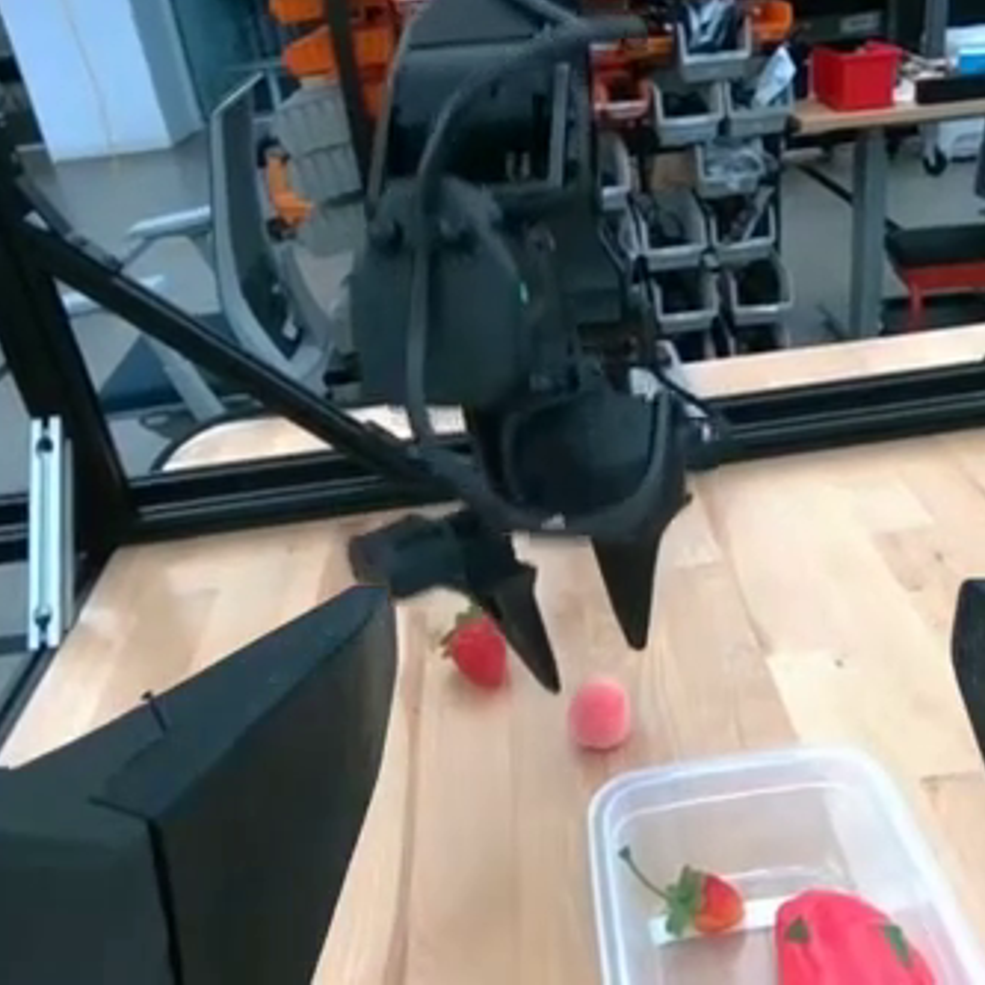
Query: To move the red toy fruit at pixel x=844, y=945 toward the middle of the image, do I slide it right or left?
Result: left
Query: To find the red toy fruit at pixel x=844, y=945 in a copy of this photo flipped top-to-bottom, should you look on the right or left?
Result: right
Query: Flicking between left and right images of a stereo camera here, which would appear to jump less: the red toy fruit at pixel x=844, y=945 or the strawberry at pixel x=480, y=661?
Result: the strawberry
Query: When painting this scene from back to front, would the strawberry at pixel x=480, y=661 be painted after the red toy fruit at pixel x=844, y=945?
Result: no
